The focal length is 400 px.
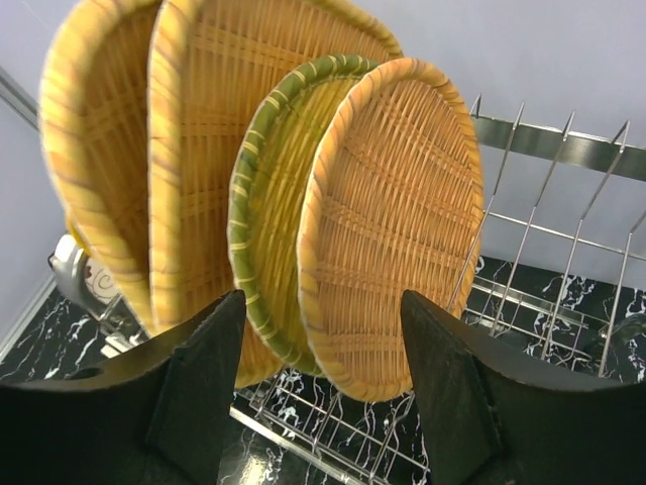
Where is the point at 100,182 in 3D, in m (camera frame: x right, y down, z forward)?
(-0.078, -0.022, 0.135)

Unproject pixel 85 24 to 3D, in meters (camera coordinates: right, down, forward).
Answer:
(-0.075, -0.069, 0.121)

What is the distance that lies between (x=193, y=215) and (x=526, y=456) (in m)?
0.133

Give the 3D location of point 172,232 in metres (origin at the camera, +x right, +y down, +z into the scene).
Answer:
(-0.057, -0.005, 0.146)

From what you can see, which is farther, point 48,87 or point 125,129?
point 125,129

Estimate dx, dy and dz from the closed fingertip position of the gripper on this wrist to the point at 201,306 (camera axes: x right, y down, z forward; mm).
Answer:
(-51, 6, 17)

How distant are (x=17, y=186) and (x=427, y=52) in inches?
30.12

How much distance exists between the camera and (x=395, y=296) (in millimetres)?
228

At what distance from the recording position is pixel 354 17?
0.210 meters

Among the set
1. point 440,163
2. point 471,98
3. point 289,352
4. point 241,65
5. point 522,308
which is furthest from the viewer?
point 522,308

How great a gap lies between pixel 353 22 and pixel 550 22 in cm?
18.4

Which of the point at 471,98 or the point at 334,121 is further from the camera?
the point at 471,98

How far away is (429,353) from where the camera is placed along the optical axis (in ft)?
0.347

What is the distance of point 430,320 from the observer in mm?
107

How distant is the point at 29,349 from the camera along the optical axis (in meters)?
0.690

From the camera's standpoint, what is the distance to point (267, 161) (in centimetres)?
17.7

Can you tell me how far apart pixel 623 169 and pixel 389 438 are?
40.7cm

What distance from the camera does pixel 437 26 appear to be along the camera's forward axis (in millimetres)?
329

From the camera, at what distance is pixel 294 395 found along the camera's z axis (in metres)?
0.564

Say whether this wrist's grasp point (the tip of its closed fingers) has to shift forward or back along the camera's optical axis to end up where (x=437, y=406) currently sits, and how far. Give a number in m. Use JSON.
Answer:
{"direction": "back", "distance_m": 0.051}

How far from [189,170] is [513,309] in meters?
0.539

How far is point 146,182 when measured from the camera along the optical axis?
0.518 feet

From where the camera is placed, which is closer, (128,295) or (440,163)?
(128,295)

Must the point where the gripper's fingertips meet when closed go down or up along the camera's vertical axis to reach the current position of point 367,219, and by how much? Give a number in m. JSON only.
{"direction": "up", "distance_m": 0.033}

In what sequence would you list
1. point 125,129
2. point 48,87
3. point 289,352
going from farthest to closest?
1. point 289,352
2. point 125,129
3. point 48,87

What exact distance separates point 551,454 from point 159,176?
136 millimetres

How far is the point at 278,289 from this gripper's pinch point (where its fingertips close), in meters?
0.043
